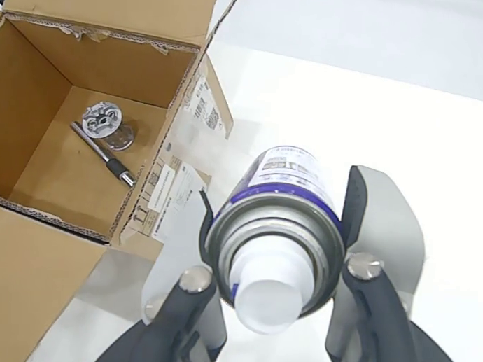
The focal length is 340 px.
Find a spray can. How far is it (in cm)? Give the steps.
Location: (275, 248)
Endpoints: (211, 263), (337, 217)
Size in the image = √((337 − 211)² + (263 − 217)²) = 134 px
Real size ≈ 3.8 cm
Depth = focal length × real size / size in the image = 340 × 3.8 / 134 = 9.6 cm
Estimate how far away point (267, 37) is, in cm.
137.1
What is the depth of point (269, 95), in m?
0.530
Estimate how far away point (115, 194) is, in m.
0.482
